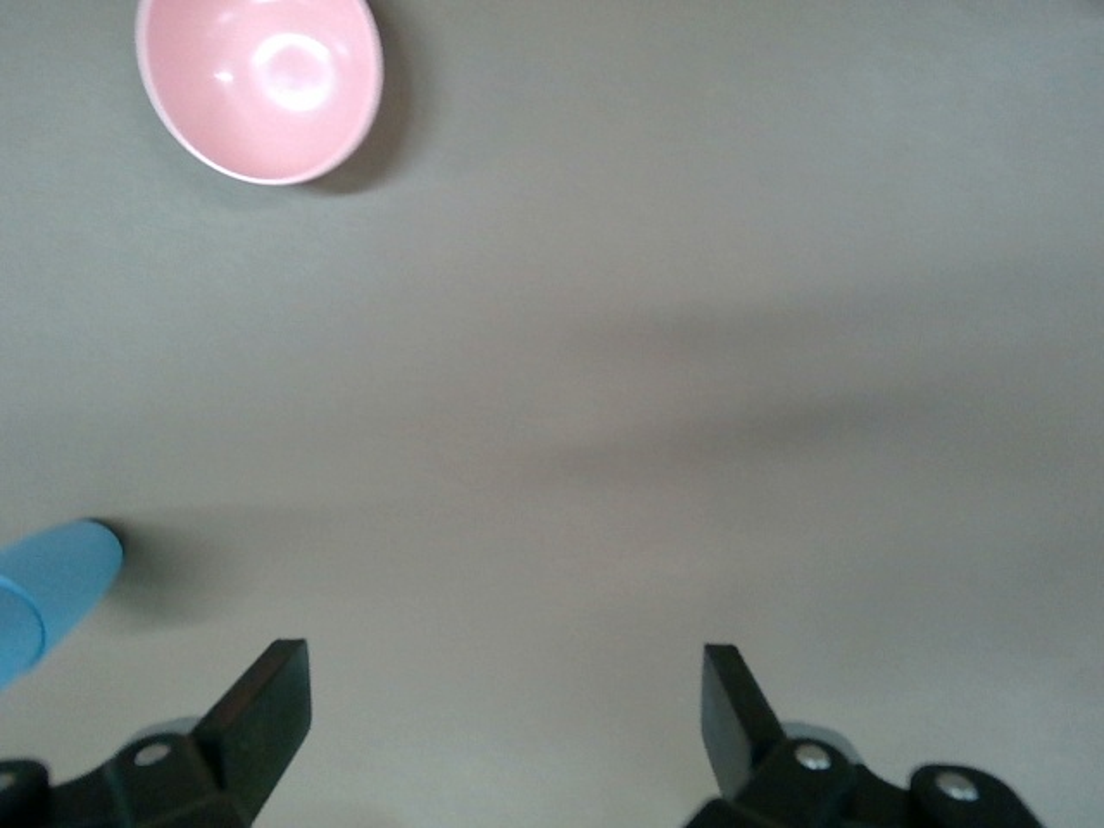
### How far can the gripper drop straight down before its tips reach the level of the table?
The drop is 13.4 in.

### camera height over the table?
The camera is at 18.9 in.

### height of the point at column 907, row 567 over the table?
It's 0.0 in up.

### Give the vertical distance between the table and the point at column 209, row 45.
Its height is 0.6 in.

